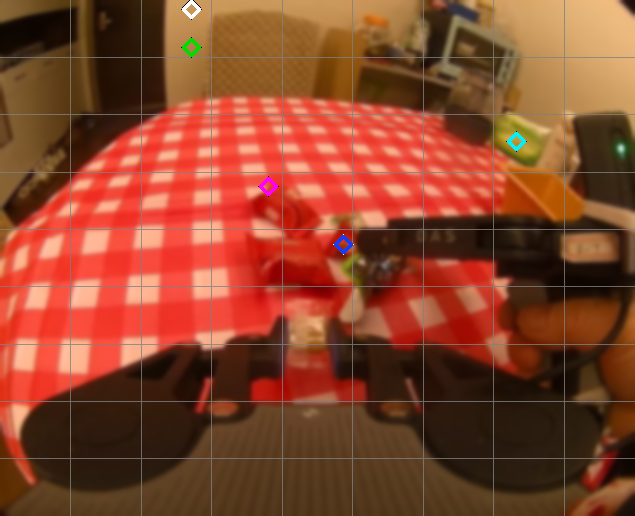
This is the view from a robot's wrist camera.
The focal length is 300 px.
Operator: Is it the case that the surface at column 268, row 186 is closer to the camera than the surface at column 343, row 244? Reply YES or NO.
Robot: NO
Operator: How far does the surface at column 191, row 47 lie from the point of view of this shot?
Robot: Roughly 99.5 cm from the viewpoint.
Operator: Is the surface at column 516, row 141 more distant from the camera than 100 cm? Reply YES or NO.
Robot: NO
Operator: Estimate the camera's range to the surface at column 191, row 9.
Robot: Close to 86.5 cm.
